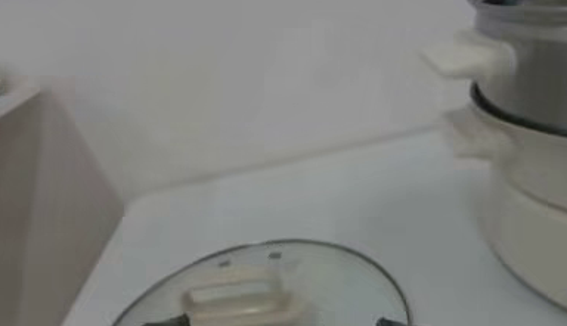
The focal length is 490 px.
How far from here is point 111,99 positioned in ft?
2.317

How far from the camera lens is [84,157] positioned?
0.742m

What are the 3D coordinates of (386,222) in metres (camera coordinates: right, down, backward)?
(0.111, 0.065, -0.527)

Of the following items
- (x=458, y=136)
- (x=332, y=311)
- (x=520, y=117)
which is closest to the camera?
(x=520, y=117)

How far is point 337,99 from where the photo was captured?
2.304 feet

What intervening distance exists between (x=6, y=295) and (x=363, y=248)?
703 mm

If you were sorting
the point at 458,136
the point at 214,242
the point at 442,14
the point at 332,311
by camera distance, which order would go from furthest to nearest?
the point at 442,14 → the point at 214,242 → the point at 332,311 → the point at 458,136

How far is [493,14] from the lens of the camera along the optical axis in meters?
0.322

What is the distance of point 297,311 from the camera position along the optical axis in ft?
1.258

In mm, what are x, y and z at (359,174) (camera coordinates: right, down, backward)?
(98, 16, -637)

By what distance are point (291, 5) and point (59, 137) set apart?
395 millimetres

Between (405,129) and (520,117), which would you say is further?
(405,129)

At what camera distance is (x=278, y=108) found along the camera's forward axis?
2.324 ft

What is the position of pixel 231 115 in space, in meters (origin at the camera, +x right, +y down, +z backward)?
(-0.077, -0.067, -0.713)

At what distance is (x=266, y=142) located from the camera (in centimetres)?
72.8

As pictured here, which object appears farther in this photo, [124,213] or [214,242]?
[124,213]

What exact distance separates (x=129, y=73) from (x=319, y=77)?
0.880 ft

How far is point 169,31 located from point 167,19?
1.5 cm

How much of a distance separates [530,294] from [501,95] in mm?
164

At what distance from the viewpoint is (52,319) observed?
86.5cm

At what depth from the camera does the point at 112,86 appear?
0.700 m

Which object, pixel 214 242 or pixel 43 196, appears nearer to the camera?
pixel 214 242

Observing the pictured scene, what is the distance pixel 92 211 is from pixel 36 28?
286mm
